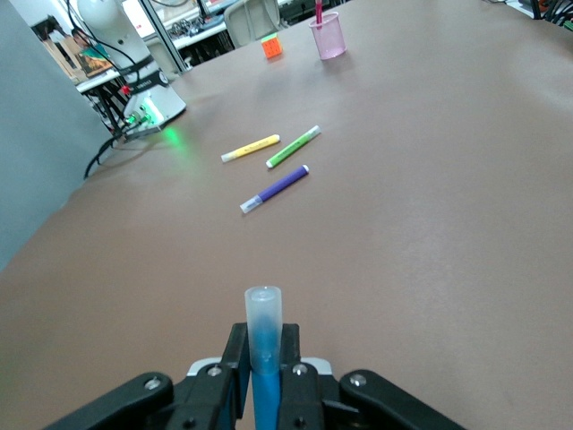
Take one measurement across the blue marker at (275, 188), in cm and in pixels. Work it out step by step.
Physical size ≈ 13.1 cm
Edge pixels: (242, 210), (307, 168)
Size in the image = √((307 − 242)² + (210 − 168)²) = 77 px
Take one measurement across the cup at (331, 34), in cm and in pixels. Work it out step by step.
Physical size ≈ 7.5 cm
Edge pixels: (315, 40), (341, 31)
Size in the image = √((341 − 315)² + (40 − 31)²) = 28 px
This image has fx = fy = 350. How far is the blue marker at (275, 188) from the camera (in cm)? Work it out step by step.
Distance from the camera = focal length × physical size / size in the image = 350 × 13.1 / 77 = 59.5 cm
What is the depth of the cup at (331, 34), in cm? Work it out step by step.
Distance from the camera = focal length × physical size / size in the image = 350 × 7.5 / 28 = 93.8 cm
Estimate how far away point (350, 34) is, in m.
1.145
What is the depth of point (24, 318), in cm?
57.8
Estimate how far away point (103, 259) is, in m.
0.630
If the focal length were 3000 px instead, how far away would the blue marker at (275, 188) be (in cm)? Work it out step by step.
Distance from the camera = focal length × physical size / size in the image = 3000 × 13.1 / 77 = 510.4 cm
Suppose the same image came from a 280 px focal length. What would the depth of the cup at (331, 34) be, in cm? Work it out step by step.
Distance from the camera = focal length × physical size / size in the image = 280 × 7.5 / 28 = 75.0 cm
